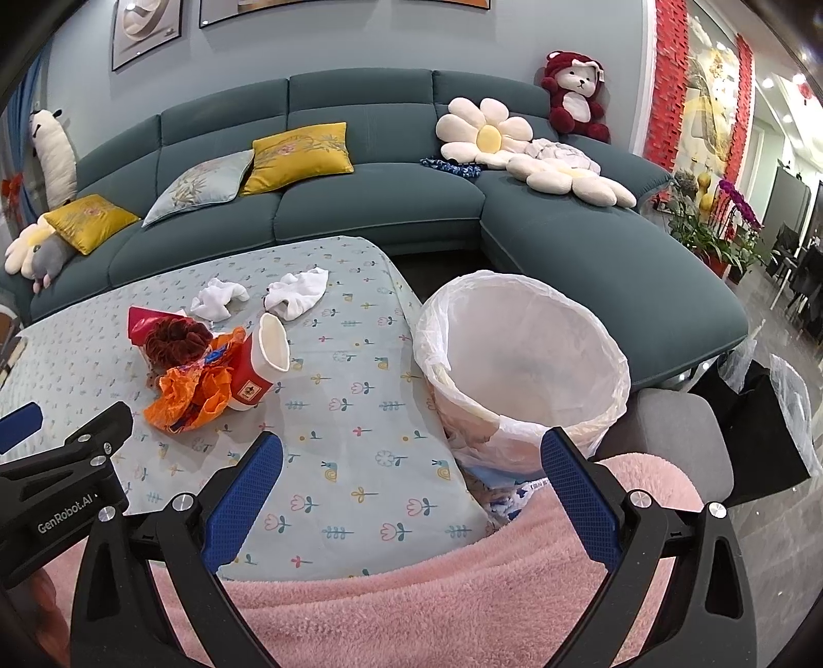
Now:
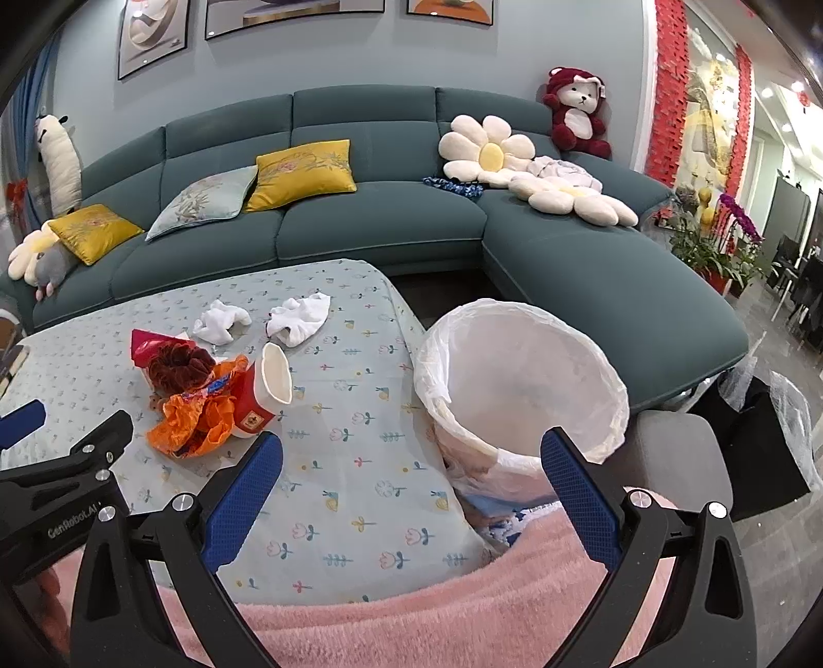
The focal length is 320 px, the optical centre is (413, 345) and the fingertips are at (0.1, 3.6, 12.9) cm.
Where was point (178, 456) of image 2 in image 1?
[174, 430]
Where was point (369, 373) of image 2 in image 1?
[367, 344]
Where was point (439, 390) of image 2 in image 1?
[439, 357]
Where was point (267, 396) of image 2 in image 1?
[264, 364]
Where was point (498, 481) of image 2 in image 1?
[500, 450]
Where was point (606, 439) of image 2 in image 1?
[608, 408]
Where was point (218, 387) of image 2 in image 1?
[215, 357]
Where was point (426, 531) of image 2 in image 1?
[427, 501]
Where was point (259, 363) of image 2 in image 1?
[257, 332]
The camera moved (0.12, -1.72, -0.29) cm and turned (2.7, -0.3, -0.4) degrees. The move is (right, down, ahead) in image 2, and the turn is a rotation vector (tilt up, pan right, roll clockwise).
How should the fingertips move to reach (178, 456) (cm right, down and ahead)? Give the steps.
Match in image 1: (174, 430)
Lens distortion: too large to triangulate
Depth by eye ≈ 23.9 cm
Right of the camera ≈ -23.3 cm
Down from the camera ≈ 10.9 cm
Offset = (right, down, depth) - fingertips = (-23.3, 10.9, 23.9) - (0.1, 3.6, 12.9) = (-23.4, 7.3, 11.0) cm
Would the fingertips close on that exact spot? no
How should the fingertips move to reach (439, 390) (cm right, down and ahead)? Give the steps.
Match in image 1: (439, 357)
Lens distortion: small
Without the rotation = (439, 357) rotated by (-2.7, 0.3, 0.4) degrees = (441, 372)
Disparity in y = 372 - 390 = -18 px
Pixels from centre = 372 - 345 = 27 px
Depth = (focal length * move down - pixels from centre * move ahead) / disparity = (320 * (-1.72) - 27 * (-0.29)) / (-18) = (-550.4 - (-7.83)) / (-18) = -542.57 / (-18) = 30.1 cm
Right of the camera = (x - centre x) * depth / focal length = (439 - 413) * 30.1 / 320 = 2.4 cm
Down from the camera = (y - centre y) * depth / focal length = (390 - 345) * 30.1 / 320 = 4.2 cm
Offset = (right, down, depth) - fingertips = (2.4, 4.2, 30.1) - (0.1, 3.6, 12.9) = (2.3, 0.6, 17.2) cm
Would the fingertips close on that exact spot? no
